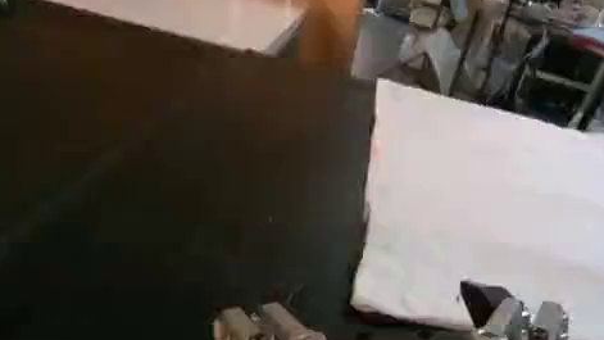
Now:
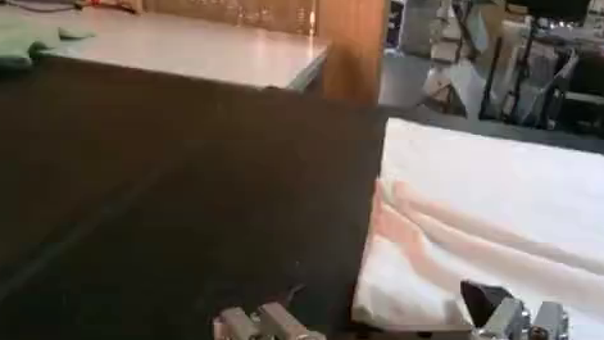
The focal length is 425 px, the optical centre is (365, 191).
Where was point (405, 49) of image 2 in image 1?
[385, 10]
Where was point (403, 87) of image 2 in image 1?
[379, 51]
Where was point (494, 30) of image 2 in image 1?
[473, 1]
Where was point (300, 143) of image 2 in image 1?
[273, 109]
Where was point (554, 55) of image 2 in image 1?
[527, 34]
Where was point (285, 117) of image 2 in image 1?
[260, 81]
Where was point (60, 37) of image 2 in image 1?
out of view
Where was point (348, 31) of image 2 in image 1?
out of view
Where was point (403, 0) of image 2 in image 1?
out of view
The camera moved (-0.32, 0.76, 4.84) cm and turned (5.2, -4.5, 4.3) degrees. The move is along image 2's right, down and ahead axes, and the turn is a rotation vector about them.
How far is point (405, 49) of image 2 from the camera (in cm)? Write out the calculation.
Same point in image 1: (385, 10)
Lens distortion: small
With the camera's turn undone = (385, 10) rotated by (-5.2, 4.5, -4.3) degrees = (406, 51)
Parallax in y = 51 - 49 = 2 px, too small to triangulate
Depth: about 627.9 cm
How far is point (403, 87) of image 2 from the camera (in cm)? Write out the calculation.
Same point in image 1: (379, 51)
Lens distortion: small
With the camera's turn undone = (379, 51) rotated by (-5.2, 4.5, -4.3) degrees = (403, 90)
Parallax in y = 90 - 87 = 3 px, too small to triangulate
Depth: about 438.5 cm
